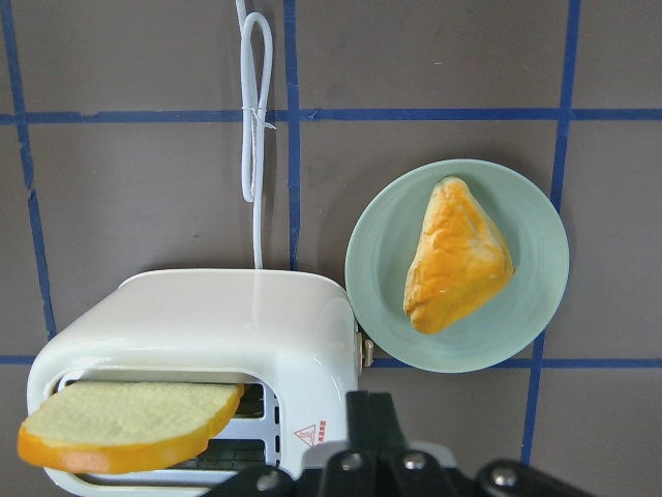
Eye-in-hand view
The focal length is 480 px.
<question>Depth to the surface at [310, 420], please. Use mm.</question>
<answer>Around 313 millimetres.</answer>
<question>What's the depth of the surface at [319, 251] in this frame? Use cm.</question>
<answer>The camera is 45.1 centimetres from the surface at [319, 251].</answer>
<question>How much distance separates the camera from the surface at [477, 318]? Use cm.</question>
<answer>Somewhere near 45.9 centimetres.</answer>
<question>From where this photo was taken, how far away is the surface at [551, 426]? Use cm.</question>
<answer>I'd estimate 49.0 centimetres.</answer>
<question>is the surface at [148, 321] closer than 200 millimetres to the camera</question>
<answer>no</answer>
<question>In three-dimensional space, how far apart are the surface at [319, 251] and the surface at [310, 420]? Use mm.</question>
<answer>About 177 millimetres.</answer>
